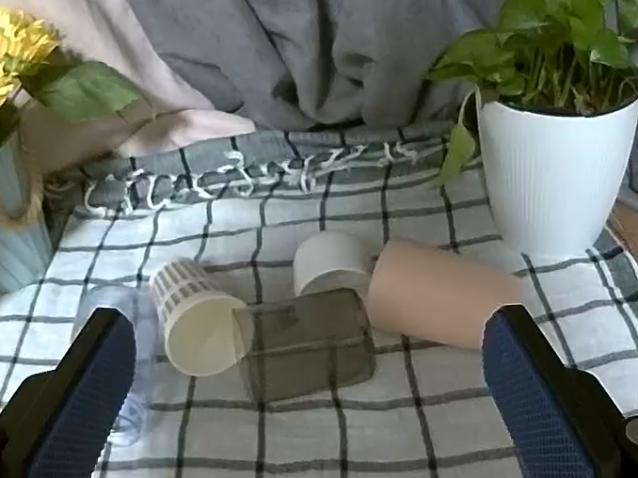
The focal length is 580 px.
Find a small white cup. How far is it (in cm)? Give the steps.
Pixel: (202, 338)
Edge pixels: (161, 325), (245, 304)
Apparent size = sqrt((245 - 161)^2 + (325 - 304)^2) = 87 px
Actual size ≈ 6.5 cm
Distance from the camera = focal length * actual size / apparent size = 580 * 6.5 / 87 = 43.3 cm
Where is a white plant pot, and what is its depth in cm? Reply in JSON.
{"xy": [552, 167], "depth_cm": 41.1}
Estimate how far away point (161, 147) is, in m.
0.67
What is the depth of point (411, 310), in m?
0.40
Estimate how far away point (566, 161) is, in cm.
40.2
